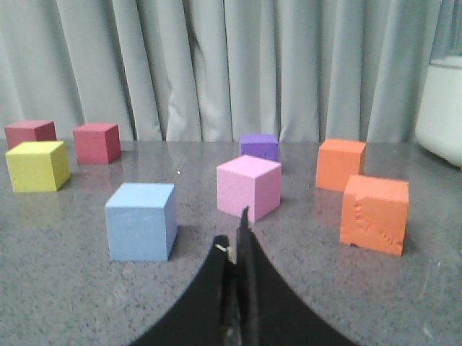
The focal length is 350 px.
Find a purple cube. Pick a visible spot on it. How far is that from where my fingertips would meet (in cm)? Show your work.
Where the fingertips would meet: pixel (237, 262), depth ≈ 11.7 cm
Purple cube: pixel (262, 145), depth ≈ 56.2 cm
Ahead = object depth − fingertip depth = 56.2 − 11.7 = 44.5 cm
Right of the fingertips ≈ 5.0 cm
Down from the fingertips ≈ -6.2 cm
Straight-line distance = √(ahead² + right² + down²) = √(44.5² + 5.0² + (-6.2)²) = 45.2 cm
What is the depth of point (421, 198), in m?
0.501
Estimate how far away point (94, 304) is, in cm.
30.5
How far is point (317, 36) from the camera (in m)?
0.708
